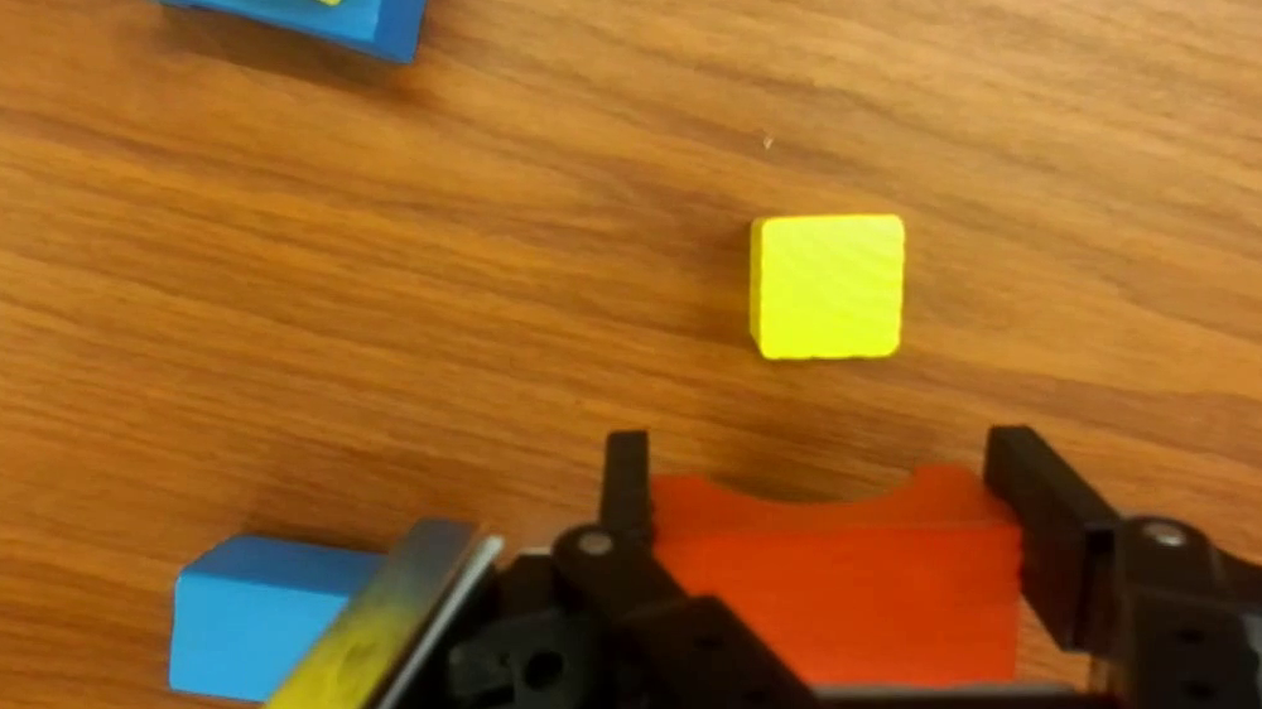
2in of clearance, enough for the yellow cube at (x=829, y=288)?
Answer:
Yes
